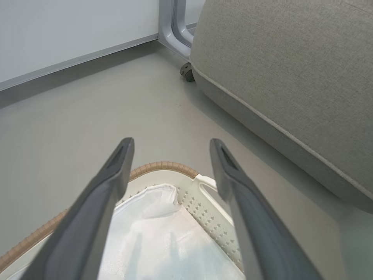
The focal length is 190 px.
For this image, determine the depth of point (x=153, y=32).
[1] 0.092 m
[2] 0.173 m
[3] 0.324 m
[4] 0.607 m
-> 4
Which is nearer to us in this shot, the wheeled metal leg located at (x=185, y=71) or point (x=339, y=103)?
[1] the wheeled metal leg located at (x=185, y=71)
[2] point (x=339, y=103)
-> 2
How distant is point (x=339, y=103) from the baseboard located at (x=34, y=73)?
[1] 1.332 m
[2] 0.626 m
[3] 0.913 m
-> 2
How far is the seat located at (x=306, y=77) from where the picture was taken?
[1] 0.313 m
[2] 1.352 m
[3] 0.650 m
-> 1
